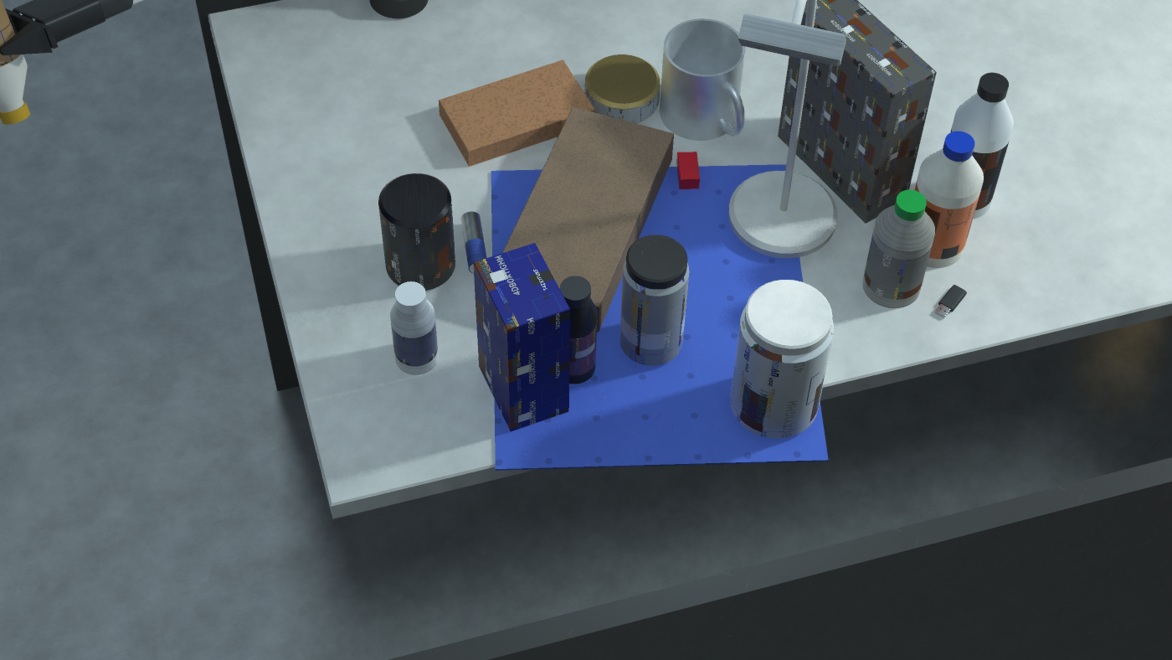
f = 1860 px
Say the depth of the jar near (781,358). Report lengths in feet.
5.7ft
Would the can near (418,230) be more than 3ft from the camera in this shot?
yep
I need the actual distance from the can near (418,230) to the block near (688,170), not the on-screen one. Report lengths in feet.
1.1ft
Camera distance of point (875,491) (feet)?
8.9ft
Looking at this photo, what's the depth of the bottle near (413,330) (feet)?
6.0ft
